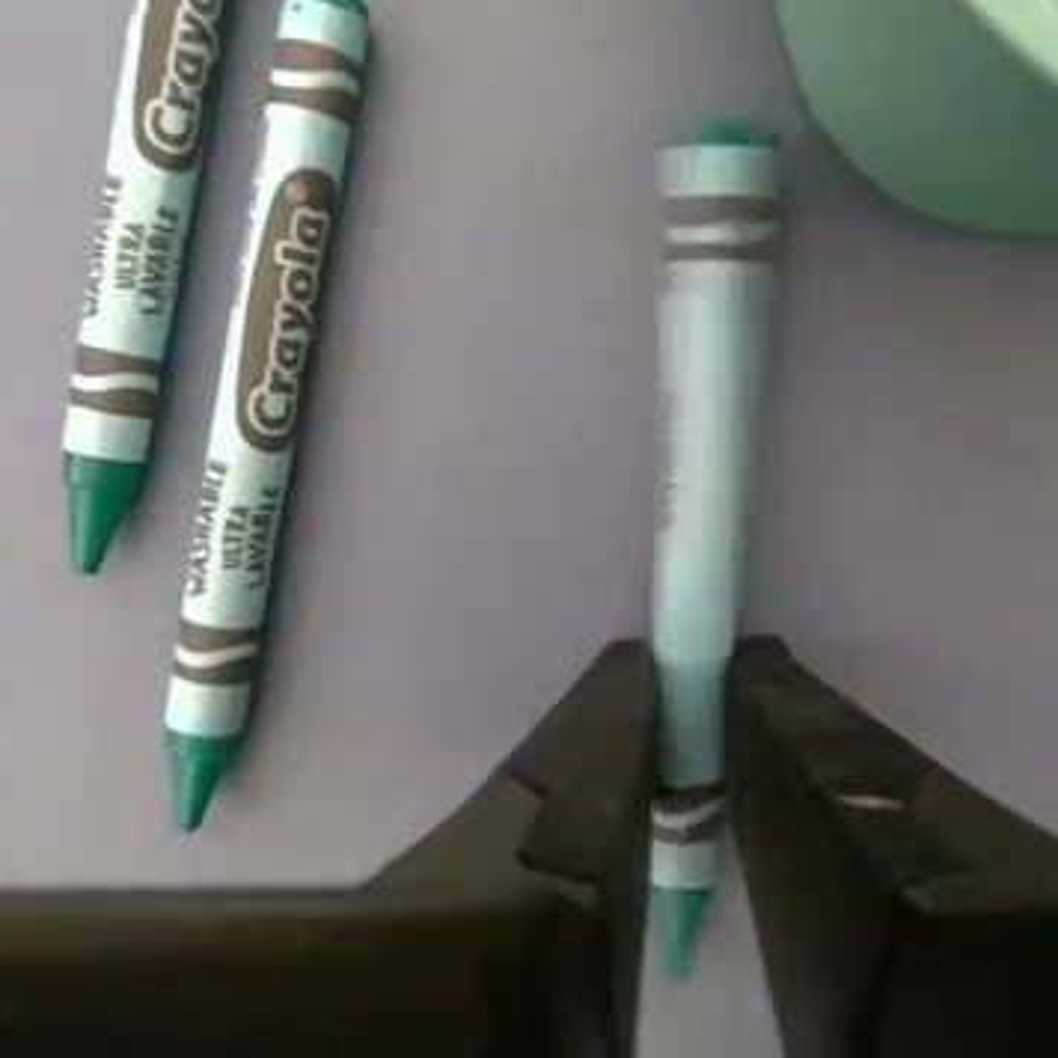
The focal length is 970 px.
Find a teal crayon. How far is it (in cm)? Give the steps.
Location: (720, 164)
Edges: (705, 914), (720, 124)
Size in the image = sqrt((720 - 705)^2 + (914 - 124)^2) = 790 px
Actual size: about 8.1 cm
Depth = focal length * actual size / size in the image = 970 * 8.1 / 790 = 9.9 cm
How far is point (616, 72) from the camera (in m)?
0.096
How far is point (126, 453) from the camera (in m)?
0.098
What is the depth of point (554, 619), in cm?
10.3
